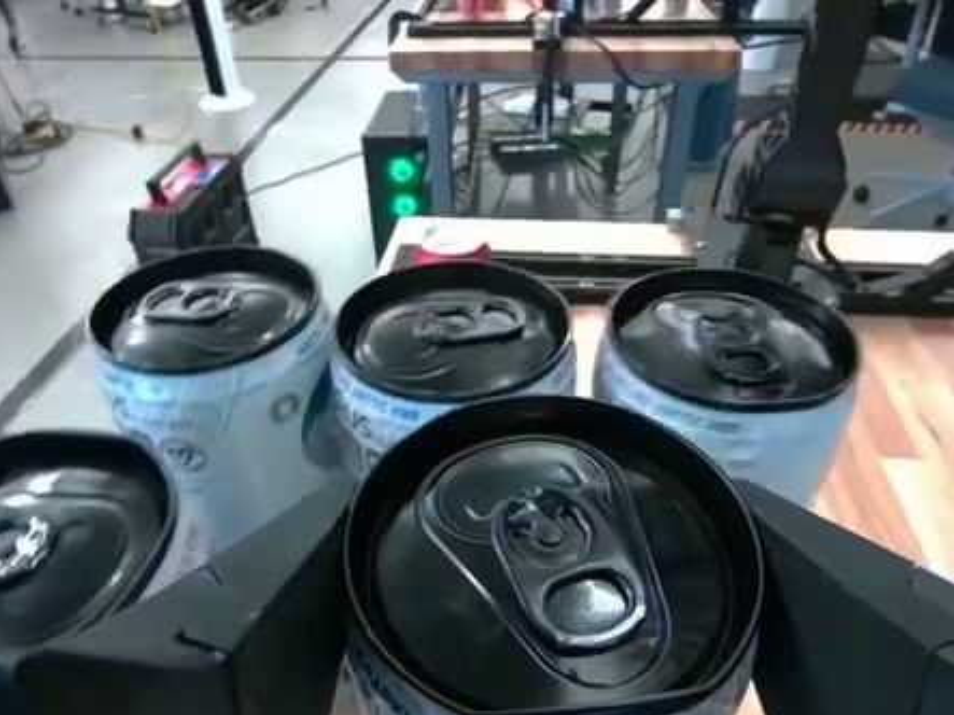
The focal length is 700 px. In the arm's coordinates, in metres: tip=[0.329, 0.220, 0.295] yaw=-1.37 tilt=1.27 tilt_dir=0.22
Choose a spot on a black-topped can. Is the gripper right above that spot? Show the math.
Black-topped can: at (552, 548)
Going straight down, the gripper lands at: (542, 515)
Gap right in the image ~ 0.001 m
Gap up in the image ~ -0.012 m
Image right, in the arm's axes = (cos(yaw), sin(yaw)) = (cos(-1.37), sin(-1.37)) = (0.199, -0.980)
Image up, in the arm's axes = (-sin(yaw), cos(yaw)) = (0.980, 0.199)
Move = gap right * image right + gap up * image up = 0.001 * (0.199, -0.980) + (-0.012) * (0.980, 0.199) = (-0.012, -0.003) m
Target = tip + move = (0.329, 0.220) + (-0.012, -0.003) = (0.317, 0.217) m
Length of the move = sqrt((-0.012)**2 + (-0.003)**2) = 0.012 m
Lined up (within 0.02 m)? 0.012 < 0.02, so yes
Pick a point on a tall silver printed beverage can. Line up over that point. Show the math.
Tall silver printed beverage can: at (453, 330)
Going straight down, the gripper lands at: (542, 515)
Gap right in the image ~ -0.016 m
Gap up in the image ~ 0.059 m
Image right, in the arm's axes = (cos(yaw), sin(yaw)) = (cos(-1.37), sin(-1.37)) = (0.199, -0.980)
Image up, in the arm's axes = (-sin(yaw), cos(yaw)) = (0.980, 0.199)
Move = gap right * image right + gap up * image up = -0.016 * (0.199, -0.980) + 0.059 * (0.980, 0.199) = (0.055, 0.027) m
Target = tip + move = (0.329, 0.220) + (0.055, 0.027) = (0.384, 0.247) m
Length of the move = sqrt(0.055**2 + 0.027**2) = 0.061 m
Lined up to begin with (within 0.02 m)? 0.061 >= 0.02, so no
